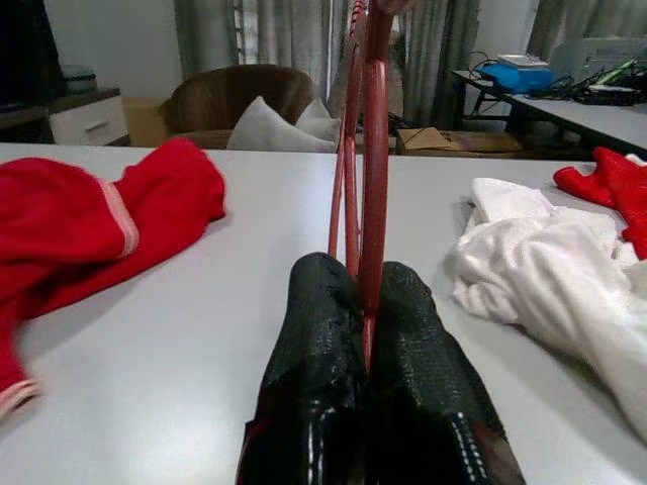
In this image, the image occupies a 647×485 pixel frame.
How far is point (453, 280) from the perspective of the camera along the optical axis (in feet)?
1.166

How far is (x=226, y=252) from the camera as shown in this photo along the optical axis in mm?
390

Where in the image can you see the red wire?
(369, 121)

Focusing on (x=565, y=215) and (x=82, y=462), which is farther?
(x=565, y=215)

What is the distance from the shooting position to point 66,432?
21.7 cm

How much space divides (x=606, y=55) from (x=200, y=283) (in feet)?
4.807

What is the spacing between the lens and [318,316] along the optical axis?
0.066m

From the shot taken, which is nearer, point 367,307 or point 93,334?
point 367,307

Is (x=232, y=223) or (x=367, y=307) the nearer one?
(x=367, y=307)

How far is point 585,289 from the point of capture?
26.3 cm

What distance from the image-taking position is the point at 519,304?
28.8 cm

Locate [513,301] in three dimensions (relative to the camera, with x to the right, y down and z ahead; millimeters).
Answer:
(138, 44, 292)

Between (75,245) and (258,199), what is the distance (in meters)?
0.232

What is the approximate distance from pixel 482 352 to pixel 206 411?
0.181 meters

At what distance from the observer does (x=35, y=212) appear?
0.308 meters

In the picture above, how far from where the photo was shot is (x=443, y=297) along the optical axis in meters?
0.332

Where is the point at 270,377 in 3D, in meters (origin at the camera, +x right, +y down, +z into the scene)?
(-0.008, 0.021, 0.062)

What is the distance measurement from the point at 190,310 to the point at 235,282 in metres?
0.047
